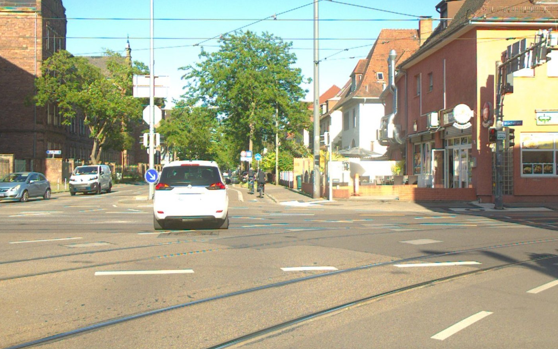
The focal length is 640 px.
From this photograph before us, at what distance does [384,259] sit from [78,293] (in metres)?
5.27

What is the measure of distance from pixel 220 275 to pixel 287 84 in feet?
194

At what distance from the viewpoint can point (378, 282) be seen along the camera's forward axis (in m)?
8.71

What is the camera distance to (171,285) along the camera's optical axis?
27.2 feet

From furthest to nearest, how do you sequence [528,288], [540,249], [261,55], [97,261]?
1. [261,55]
2. [540,249]
3. [97,261]
4. [528,288]

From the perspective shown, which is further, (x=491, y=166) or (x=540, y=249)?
(x=491, y=166)

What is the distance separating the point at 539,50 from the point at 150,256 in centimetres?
1741

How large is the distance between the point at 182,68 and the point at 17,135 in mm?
18227

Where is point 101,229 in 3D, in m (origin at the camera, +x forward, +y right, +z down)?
(16.01, -4.47, 1.32)

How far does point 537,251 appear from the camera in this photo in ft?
39.7

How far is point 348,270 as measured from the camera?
10040 millimetres

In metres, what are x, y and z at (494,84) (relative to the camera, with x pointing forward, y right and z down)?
(27.46, 9.24, -3.69)

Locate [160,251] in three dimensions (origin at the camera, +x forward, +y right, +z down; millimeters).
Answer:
(11565, -2142, 1338)

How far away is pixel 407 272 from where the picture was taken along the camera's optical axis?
9518 mm

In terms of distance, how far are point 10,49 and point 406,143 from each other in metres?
45.0

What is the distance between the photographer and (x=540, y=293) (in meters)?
8.05

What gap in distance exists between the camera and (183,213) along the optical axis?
1446 centimetres

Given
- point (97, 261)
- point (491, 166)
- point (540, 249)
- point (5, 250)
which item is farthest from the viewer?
point (491, 166)

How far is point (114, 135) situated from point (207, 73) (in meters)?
14.9

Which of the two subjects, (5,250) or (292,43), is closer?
(5,250)

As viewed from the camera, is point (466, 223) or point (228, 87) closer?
point (466, 223)

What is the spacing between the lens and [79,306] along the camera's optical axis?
708cm

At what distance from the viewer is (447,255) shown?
11540 mm
